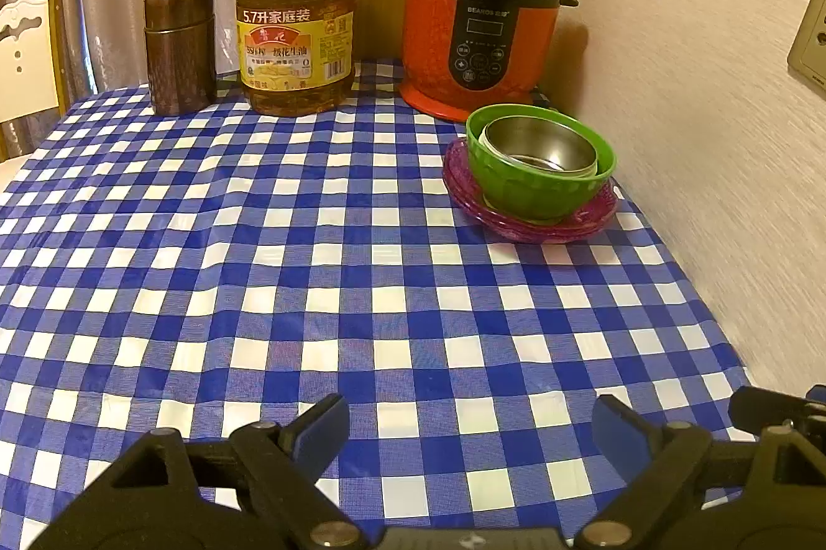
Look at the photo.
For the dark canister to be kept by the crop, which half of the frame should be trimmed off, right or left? right
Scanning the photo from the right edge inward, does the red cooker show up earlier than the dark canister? yes
